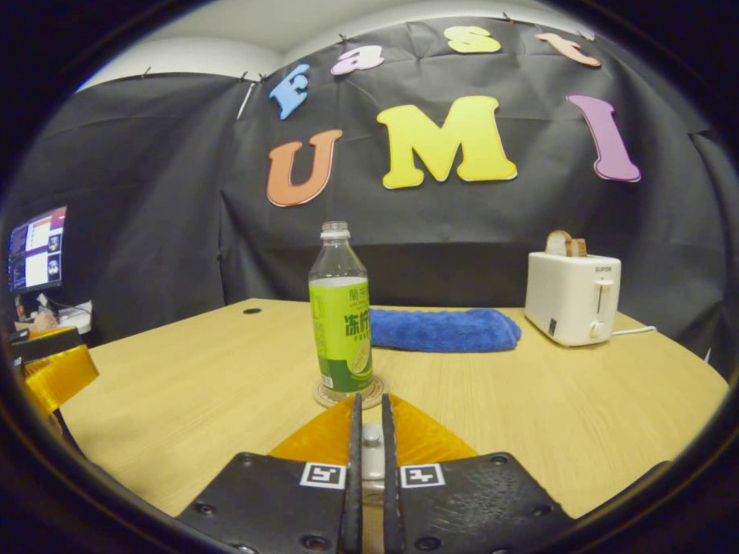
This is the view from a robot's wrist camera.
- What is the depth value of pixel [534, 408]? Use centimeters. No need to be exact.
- 20 centimeters
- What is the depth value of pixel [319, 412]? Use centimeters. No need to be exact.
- 24 centimeters
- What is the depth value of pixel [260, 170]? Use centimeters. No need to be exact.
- 85 centimeters
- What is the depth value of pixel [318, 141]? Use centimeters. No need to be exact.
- 76 centimeters
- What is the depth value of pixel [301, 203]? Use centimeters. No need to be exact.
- 78 centimeters
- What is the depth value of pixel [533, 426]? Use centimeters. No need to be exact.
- 17 centimeters
